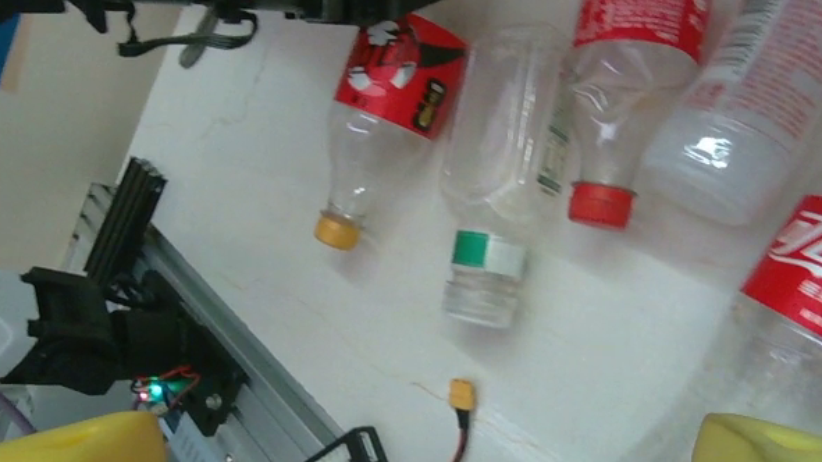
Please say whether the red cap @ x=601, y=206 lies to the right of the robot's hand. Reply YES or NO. YES
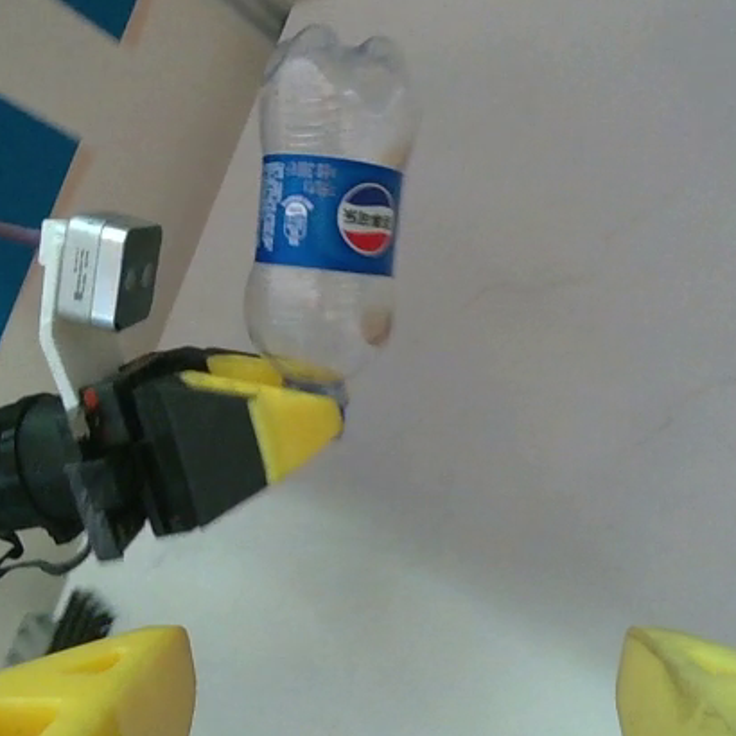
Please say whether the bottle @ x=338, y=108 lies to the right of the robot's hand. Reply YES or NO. NO
